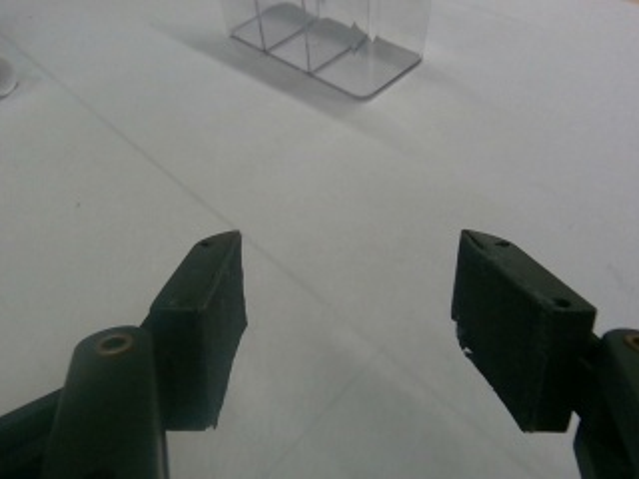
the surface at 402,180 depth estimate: 20.9 centimetres
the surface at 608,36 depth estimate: 27.0 centimetres
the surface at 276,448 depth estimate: 14.1 centimetres
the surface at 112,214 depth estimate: 20.8 centimetres
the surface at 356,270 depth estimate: 18.1 centimetres
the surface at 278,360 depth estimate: 16.0 centimetres
